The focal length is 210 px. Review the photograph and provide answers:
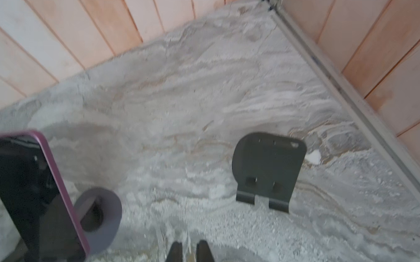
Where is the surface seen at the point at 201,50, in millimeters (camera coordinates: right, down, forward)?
(-18, -138, 382)

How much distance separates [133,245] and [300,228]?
0.209m

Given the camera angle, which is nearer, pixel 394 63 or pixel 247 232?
pixel 247 232

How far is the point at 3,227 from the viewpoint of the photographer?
0.948 feet

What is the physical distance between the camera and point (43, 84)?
411 millimetres

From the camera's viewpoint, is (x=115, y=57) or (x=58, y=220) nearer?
(x=58, y=220)

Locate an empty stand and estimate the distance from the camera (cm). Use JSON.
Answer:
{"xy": [266, 167], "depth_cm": 22.9}

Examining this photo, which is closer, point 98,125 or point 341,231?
point 341,231

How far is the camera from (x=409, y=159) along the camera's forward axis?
12.61 inches

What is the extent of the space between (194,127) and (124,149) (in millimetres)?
115

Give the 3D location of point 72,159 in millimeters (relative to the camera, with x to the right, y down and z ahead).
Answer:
(-229, 44, 323)

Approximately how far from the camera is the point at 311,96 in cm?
32.0

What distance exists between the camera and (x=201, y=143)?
310 millimetres

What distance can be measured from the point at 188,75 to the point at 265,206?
0.228 meters

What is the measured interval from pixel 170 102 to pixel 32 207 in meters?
0.222

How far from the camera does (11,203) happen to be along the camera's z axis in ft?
0.622

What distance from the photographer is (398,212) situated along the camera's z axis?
25.3cm

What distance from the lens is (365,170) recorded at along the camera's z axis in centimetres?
27.3
